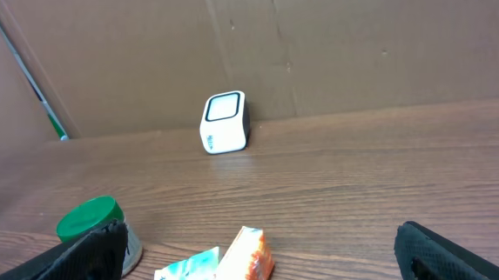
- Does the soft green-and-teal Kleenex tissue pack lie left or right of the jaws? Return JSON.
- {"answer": "left"}
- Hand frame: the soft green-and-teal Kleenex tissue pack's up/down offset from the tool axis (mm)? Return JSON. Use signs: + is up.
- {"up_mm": -176}
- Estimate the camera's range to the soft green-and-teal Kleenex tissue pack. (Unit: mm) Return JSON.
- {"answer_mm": 281}
